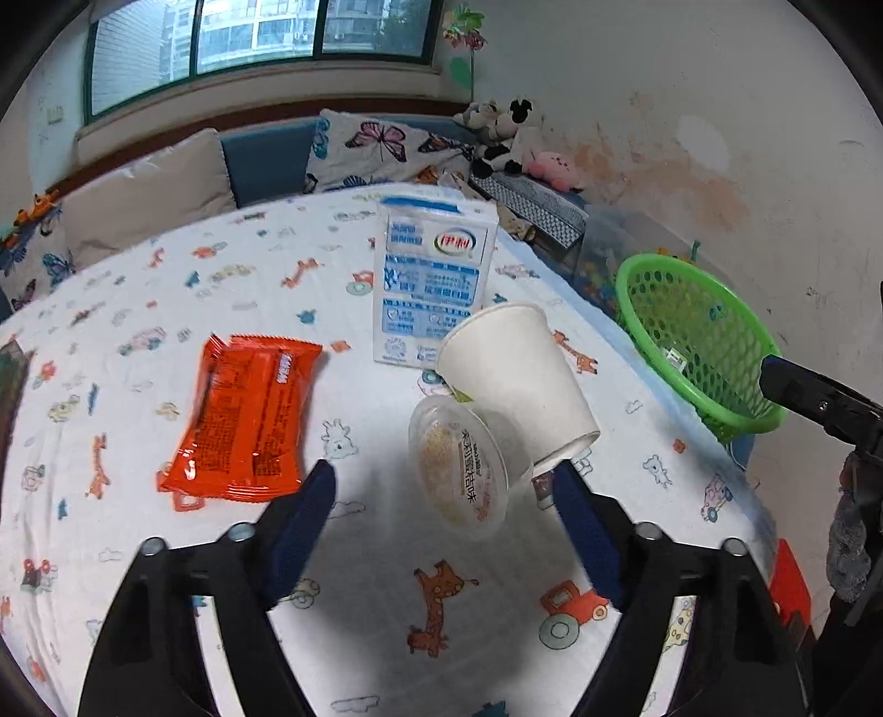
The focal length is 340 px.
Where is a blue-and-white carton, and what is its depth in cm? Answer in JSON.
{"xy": [434, 257], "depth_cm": 17.1}
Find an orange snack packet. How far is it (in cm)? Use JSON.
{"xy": [237, 451], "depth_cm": 15.0}
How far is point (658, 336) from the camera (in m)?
0.449
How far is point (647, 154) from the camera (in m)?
0.755
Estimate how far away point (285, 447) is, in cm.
16.0
